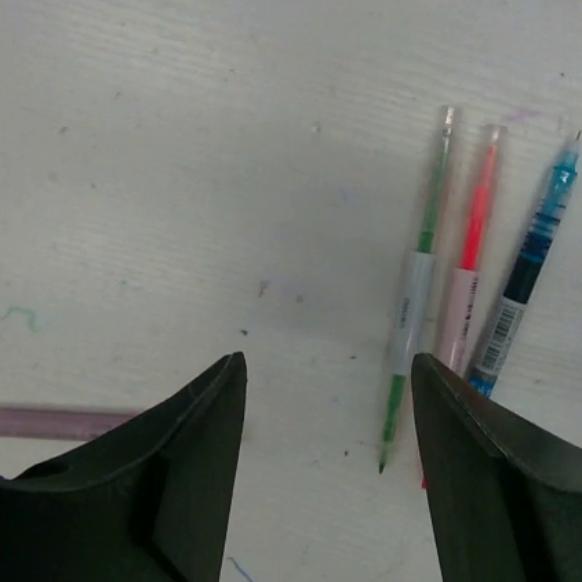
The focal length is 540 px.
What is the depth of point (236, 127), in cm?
20.6
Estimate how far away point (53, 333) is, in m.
0.230
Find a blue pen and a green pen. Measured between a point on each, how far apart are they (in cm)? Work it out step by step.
Blue pen: at (488, 360), depth ~ 20.5 cm
Green pen: at (406, 342), depth ~ 21.4 cm
Offset in the image plane ~ 3.1 cm
Depth offset = 21.4 - 20.5 = 0.9 cm
Straight-line distance = sqrt(offset in the image plane**2 + depth offset**2) = sqrt(3.1**2 + 0.9**2) = 3.2 cm
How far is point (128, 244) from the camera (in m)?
0.219
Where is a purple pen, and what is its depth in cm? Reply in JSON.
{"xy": [47, 422], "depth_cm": 23.5}
